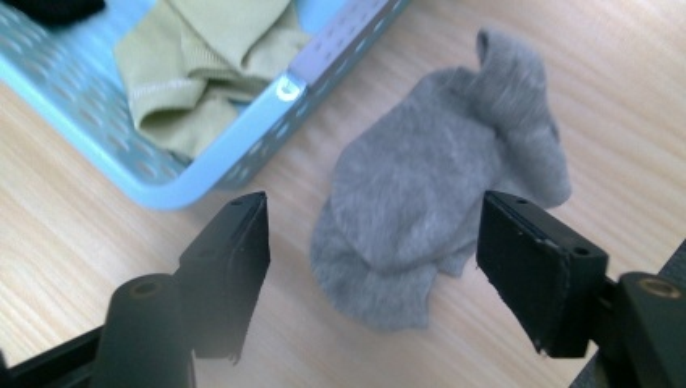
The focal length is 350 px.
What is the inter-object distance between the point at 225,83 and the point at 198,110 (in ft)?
0.077

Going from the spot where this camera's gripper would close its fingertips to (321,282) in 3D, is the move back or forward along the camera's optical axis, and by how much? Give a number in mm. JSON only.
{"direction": "forward", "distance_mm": 72}

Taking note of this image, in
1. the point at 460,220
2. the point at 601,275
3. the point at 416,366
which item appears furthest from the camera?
the point at 416,366

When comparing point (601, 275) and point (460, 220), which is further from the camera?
point (460, 220)

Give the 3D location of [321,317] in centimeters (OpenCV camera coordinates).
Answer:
(-1.2, 6.9, 19.4)

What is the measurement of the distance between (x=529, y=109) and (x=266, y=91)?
5.10 inches

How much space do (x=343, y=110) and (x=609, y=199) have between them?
156 mm

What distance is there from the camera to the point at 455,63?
0.662 feet

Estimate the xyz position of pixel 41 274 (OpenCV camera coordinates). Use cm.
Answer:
(-17.3, 4.6, 20.0)

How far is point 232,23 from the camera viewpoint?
187 mm

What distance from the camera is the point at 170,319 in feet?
0.188

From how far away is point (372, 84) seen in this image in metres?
0.203

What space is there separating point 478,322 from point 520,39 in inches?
6.38

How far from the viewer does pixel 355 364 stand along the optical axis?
7.55 inches

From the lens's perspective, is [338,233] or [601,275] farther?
[338,233]

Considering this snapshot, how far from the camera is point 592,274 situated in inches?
2.59

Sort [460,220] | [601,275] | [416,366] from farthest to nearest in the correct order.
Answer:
1. [416,366]
2. [460,220]
3. [601,275]

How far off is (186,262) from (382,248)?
0.351 feet

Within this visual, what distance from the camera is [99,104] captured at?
0.510 feet

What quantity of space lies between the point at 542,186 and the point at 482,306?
0.072 m

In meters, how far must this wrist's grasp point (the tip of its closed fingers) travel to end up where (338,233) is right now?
0.073

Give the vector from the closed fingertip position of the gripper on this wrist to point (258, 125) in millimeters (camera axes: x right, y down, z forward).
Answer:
(-37, -29, 5)

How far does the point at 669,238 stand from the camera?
0.191m

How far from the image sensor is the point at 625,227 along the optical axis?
0.192 m

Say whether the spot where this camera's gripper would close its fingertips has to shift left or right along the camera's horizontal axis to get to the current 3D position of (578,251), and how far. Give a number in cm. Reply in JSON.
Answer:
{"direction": "right", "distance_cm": 3.7}

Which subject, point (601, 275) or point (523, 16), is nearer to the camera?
point (601, 275)

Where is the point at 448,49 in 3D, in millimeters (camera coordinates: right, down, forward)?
(62, -83, 202)
